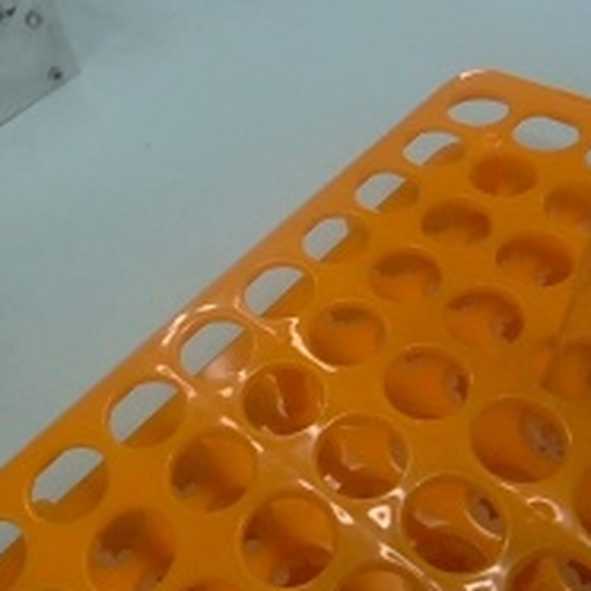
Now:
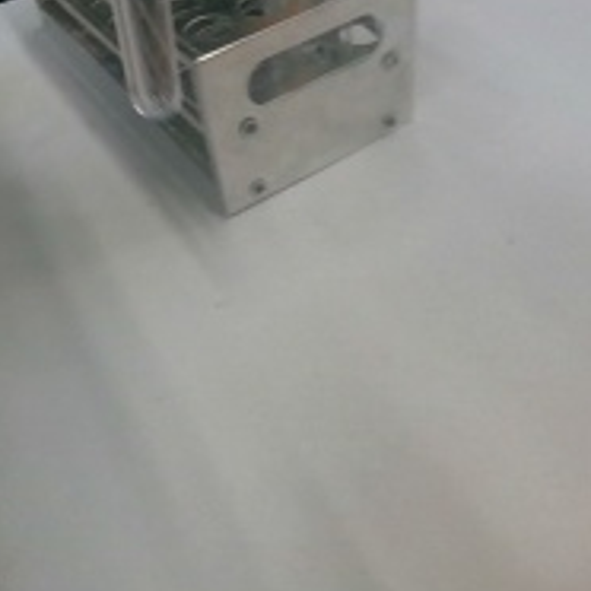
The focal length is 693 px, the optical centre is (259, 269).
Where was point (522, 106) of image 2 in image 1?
[172, 44]
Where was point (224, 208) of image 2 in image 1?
out of view
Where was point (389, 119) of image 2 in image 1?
[55, 72]
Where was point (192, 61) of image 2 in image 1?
out of view
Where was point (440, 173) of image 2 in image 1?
[99, 108]
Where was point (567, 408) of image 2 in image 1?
[175, 256]
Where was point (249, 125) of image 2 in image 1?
out of view
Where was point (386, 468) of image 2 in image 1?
[30, 334]
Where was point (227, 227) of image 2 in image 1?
out of view
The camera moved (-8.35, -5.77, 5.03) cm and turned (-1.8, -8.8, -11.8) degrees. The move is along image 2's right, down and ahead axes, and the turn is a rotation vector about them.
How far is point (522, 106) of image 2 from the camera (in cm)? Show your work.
In image 1: (172, 44)
Lens distortion: small
Without the rotation = (172, 44) rotated by (1.8, 8.8, 11.8) degrees = (328, 18)
Disparity in x = 328 − 522 = -194 px
Pixels from centre = 328 − 259 = 69 px
Depth = (focal length × move right − pixels from centre × move ahead) / disparity = (693 × (-8.35) − 69 × 5.03) / (-194) = (-5786.55 − 347.07) / (-194) = -6133.62 / (-194) = 31.6 cm
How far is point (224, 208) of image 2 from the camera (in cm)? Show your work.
In image 1: out of view, so can't triangulate
Depth ≈ 28.9 cm
